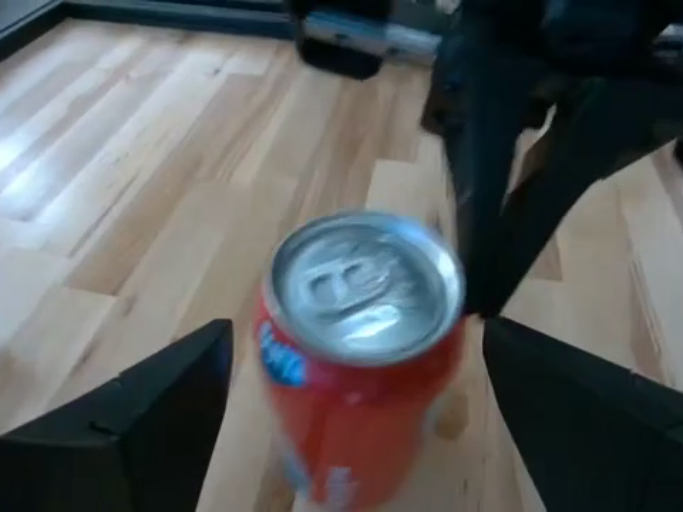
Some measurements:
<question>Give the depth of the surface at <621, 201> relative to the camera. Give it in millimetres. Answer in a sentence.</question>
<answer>Relative to the camera, the surface at <621, 201> sits at a depth of 350 mm.</answer>
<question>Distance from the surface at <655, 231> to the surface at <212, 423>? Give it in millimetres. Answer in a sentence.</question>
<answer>The distance from the surface at <212, 423> to the surface at <655, 231> is 347 mm.</answer>
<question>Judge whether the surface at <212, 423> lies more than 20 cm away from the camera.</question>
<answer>Nope.</answer>
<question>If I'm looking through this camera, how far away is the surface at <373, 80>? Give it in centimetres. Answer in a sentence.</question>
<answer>The surface at <373, 80> lies at roughly 46.5 cm from the camera.</answer>
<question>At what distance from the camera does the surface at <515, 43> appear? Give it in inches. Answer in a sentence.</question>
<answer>From the viewpoint of this photo, the surface at <515, 43> is 5.5 in away.</answer>
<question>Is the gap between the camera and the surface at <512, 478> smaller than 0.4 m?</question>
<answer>Yep.</answer>
